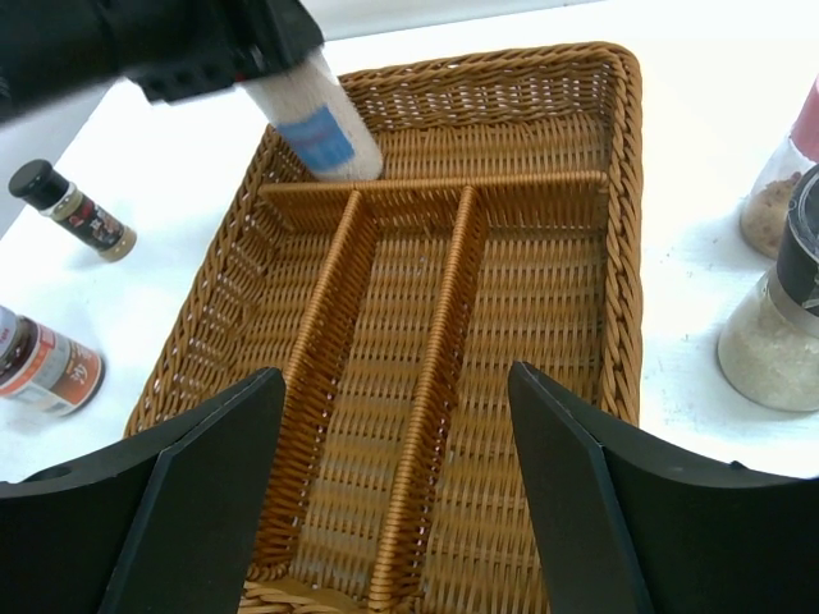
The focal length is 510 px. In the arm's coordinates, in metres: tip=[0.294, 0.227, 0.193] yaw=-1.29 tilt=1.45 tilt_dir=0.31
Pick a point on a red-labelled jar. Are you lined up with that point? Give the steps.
Red-labelled jar: pixel (40, 365)
Spot straight below the gripper: (495, 496)
Gap right in the image ≈ -0.327 m
Gap up in the image ≈ 0.111 m
Image right, in the arm's axes = (cos(yaw), sin(yaw)) = (cos(-1.29), sin(-1.29)) = (0.277, -0.961)
Image up, in the arm's axes = (-sin(yaw), cos(yaw)) = (0.961, 0.277)
Move = gap right × image right + gap up × image up = -0.327 × (0.277, -0.961) + 0.111 × (0.961, 0.277) = (0.016, 0.345) m
New position = tip + move = (0.294, 0.227) + (0.016, 0.345) = (0.310, 0.572) m
Length of the move = √(0.016² + 0.345²) = 0.345 m
Lined up (within 0.02 m)? 0.345 ≥ 0.02, so no
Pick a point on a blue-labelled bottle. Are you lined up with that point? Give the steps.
Blue-labelled bottle: pixel (312, 118)
Spot straight below the gripper: (495, 496)
Gap right in the image ≈ -0.082 m
Gap up in the image ≈ 0.233 m
Image right, in the arm's axes = (cos(yaw), sin(yaw)) = (cos(-1.29), sin(-1.29)) = (0.277, -0.961)
Image up, in the arm's axes = (-sin(yaw), cos(yaw)) = (0.961, 0.277)
Move = gap right × image right + gap up × image up = -0.082 × (0.277, -0.961) + 0.233 × (0.961, 0.277) = (0.201, 0.143) m
New position = tip + move = (0.294, 0.227) + (0.201, 0.143) = (0.495, 0.370) m
Length of the move = √(0.201² + 0.143²) = 0.247 m
Lined up (within 0.02 m)? 0.247 ≥ 0.02, so no
